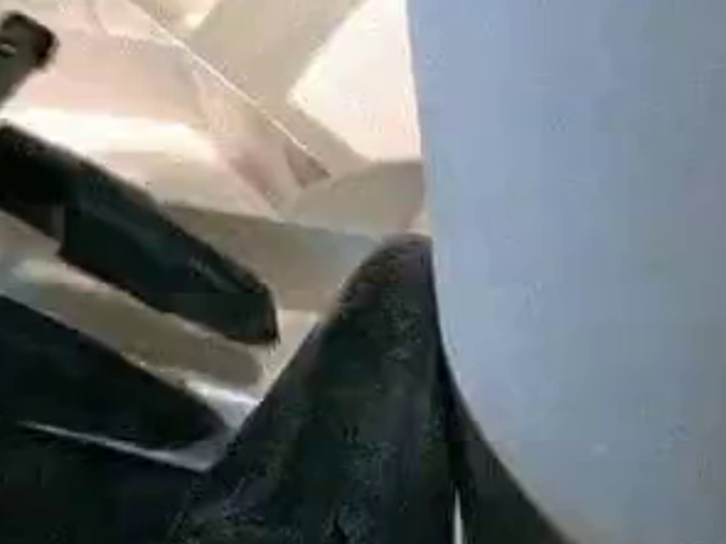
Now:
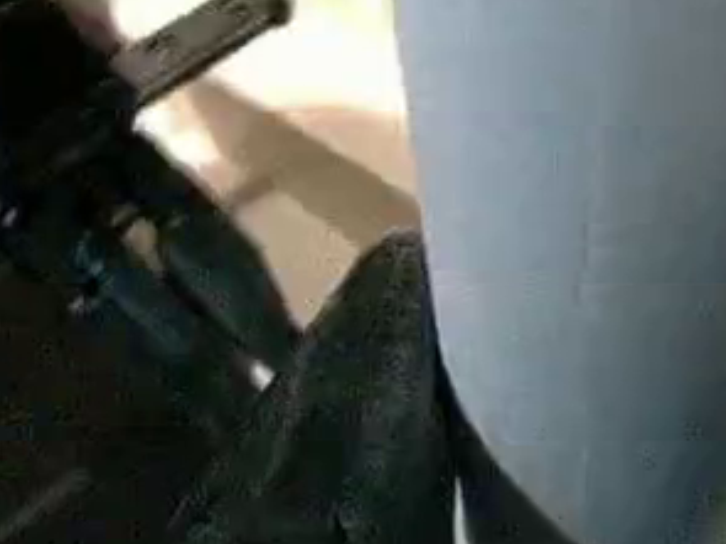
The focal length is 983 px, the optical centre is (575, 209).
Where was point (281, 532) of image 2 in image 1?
on the gripper
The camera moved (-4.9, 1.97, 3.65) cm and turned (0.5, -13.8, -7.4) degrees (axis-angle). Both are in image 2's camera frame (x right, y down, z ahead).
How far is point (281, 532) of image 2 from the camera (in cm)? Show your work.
Same point in image 1: it moves with the camera, so can't triangulate
Depth by eye ~ 5.9 cm
